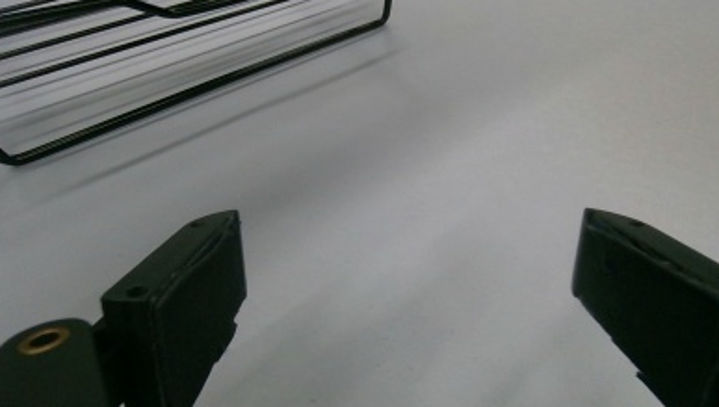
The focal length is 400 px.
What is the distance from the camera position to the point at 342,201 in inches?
6.22

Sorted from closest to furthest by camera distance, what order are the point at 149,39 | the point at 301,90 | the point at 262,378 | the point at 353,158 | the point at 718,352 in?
the point at 718,352
the point at 262,378
the point at 353,158
the point at 301,90
the point at 149,39

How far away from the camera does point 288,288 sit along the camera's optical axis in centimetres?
13.5

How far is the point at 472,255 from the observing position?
14.5 centimetres

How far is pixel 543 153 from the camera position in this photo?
178 millimetres

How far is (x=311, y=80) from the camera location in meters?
0.205

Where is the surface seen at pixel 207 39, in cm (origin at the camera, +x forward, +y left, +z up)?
(22.4, 8.4, 9.1)

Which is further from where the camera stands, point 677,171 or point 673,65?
point 673,65

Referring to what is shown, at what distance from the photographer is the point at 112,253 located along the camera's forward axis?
0.462ft

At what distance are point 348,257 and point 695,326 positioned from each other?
9.9 cm

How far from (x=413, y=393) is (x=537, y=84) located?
0.554 feet

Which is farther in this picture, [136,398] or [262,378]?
[262,378]

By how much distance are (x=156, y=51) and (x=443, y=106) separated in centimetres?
15.4

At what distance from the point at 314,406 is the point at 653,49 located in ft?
0.879

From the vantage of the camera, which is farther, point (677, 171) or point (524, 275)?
point (677, 171)

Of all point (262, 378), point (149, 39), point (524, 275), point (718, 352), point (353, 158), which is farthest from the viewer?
point (149, 39)

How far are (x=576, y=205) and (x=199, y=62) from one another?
0.634ft

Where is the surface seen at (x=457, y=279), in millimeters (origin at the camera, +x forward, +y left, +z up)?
(139, -34, -26)

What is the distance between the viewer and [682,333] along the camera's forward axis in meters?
0.065

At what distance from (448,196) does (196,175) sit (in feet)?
0.336

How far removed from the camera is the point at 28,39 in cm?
21.8

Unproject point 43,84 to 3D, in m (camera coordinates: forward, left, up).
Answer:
(0.196, 0.153, 0.057)

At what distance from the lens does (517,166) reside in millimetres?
173
